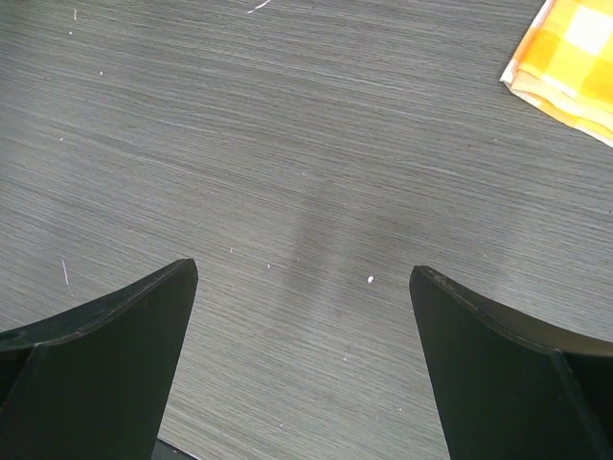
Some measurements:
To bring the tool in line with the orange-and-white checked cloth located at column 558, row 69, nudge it right.
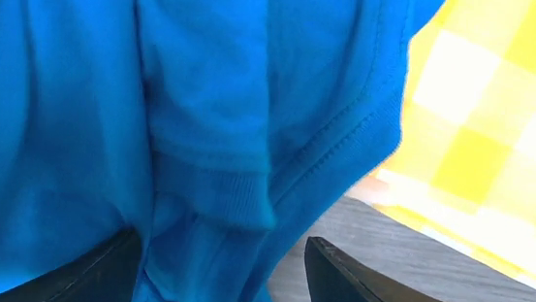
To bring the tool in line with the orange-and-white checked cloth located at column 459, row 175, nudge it right.
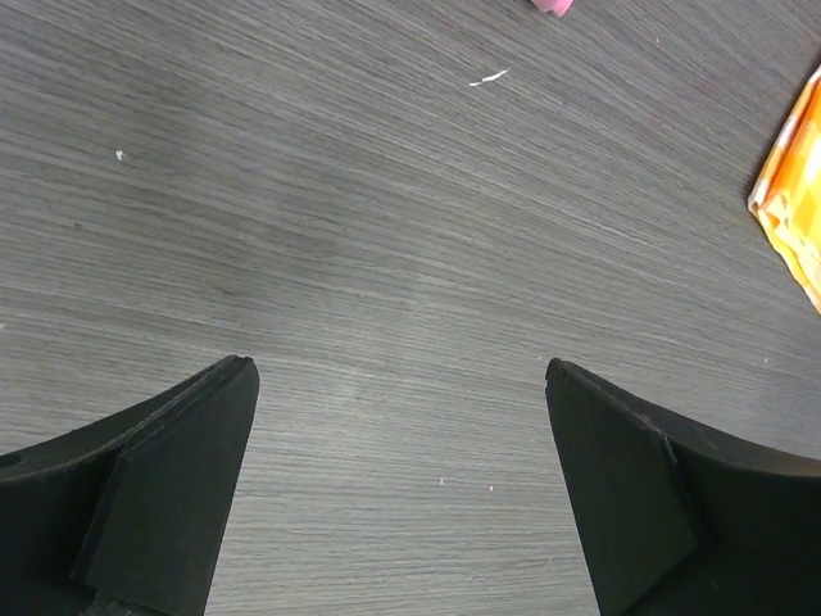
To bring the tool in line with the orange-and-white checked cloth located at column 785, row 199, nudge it right.
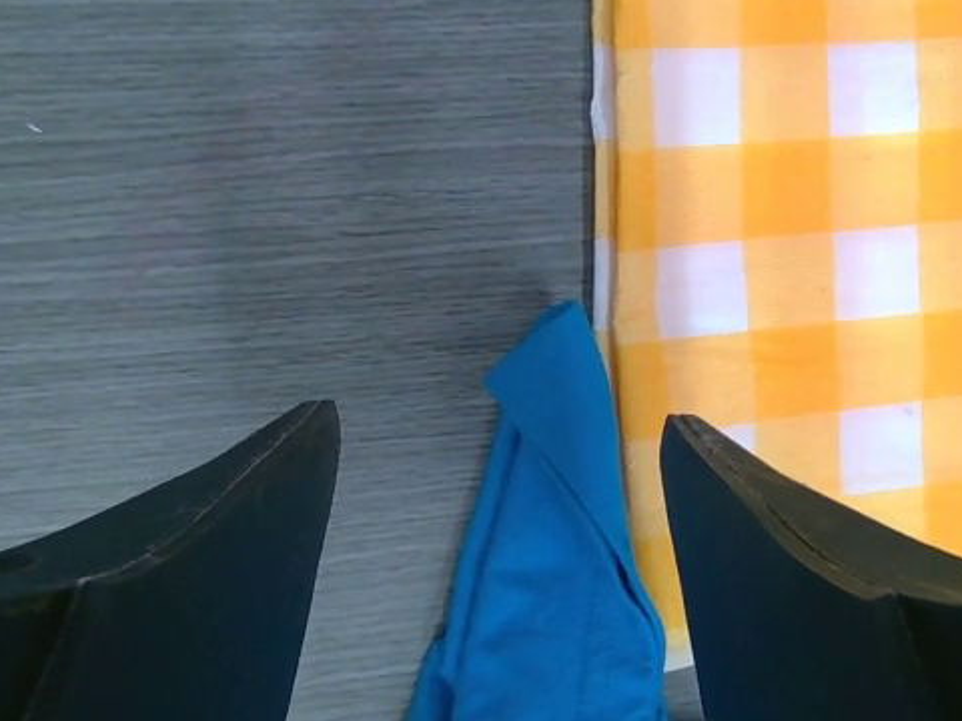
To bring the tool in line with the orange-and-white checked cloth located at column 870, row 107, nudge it right.
